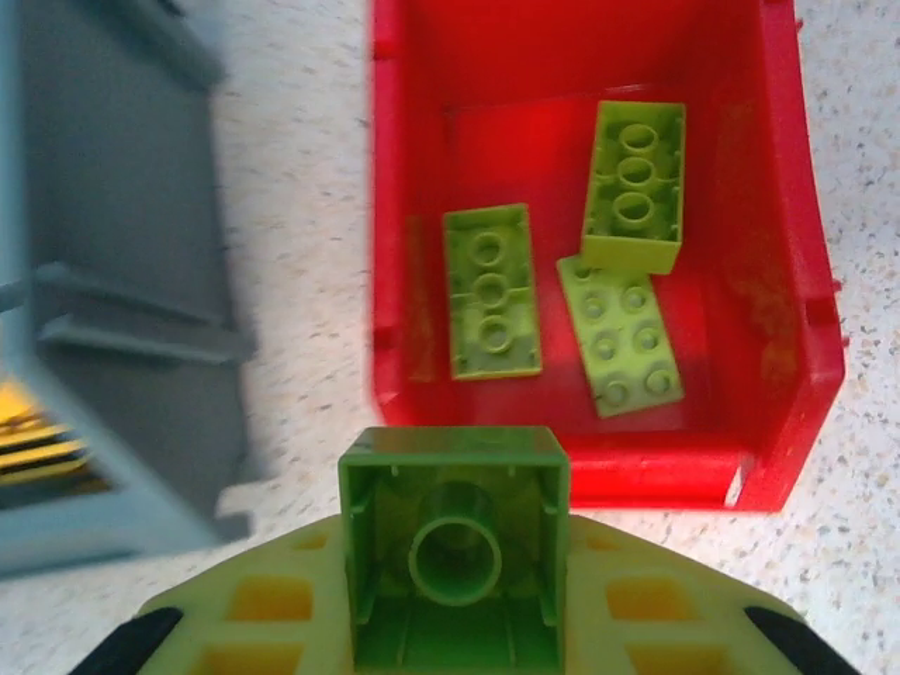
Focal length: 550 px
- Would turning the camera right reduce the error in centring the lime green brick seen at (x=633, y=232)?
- Yes
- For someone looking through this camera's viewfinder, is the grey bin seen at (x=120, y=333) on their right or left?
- Left
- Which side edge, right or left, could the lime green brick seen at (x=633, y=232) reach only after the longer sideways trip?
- Left
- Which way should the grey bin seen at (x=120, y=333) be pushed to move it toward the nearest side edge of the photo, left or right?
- Left
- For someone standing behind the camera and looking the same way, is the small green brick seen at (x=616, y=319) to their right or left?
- Right
